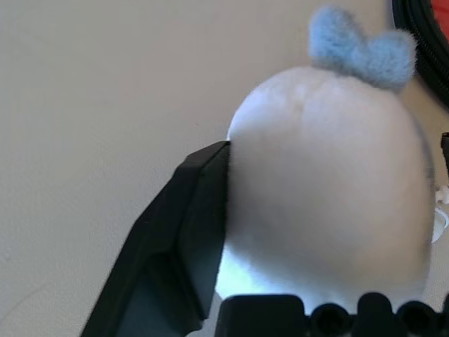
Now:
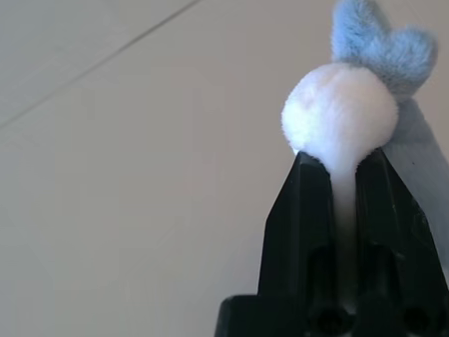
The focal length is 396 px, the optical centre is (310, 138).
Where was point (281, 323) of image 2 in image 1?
on the gripper
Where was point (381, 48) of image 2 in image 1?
moved
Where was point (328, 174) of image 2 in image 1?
moved
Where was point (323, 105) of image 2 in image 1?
moved
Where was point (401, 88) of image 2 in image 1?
moved
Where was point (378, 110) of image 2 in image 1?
moved
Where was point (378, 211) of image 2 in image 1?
on the gripper
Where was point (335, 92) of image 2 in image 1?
moved
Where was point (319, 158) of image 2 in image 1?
moved
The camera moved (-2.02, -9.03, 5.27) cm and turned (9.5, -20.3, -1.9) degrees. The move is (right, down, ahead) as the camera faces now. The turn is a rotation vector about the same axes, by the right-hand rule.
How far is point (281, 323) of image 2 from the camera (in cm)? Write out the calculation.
Same point in image 1: it moves with the camera, so can't triangulate
Depth ≈ 6.1 cm
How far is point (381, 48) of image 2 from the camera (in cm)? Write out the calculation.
Same point in image 1: it moved, so can't triangulate
Depth ≈ 11.9 cm
